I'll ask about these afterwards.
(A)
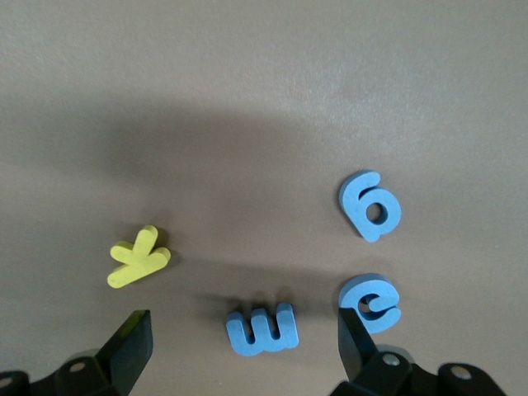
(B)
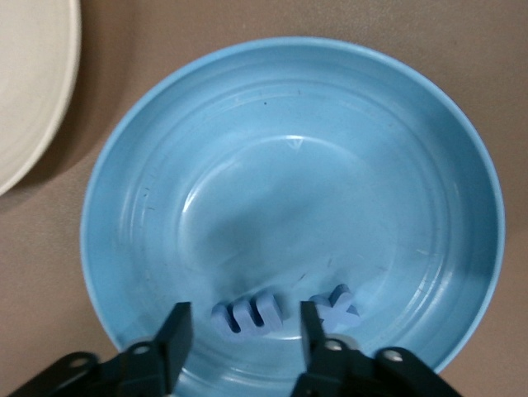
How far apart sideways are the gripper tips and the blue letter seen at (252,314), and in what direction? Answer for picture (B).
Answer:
Right by 0.3 cm.
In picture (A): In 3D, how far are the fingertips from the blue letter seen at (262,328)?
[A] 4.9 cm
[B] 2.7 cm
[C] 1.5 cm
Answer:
C
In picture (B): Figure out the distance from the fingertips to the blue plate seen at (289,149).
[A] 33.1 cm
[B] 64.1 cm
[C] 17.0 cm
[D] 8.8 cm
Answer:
D
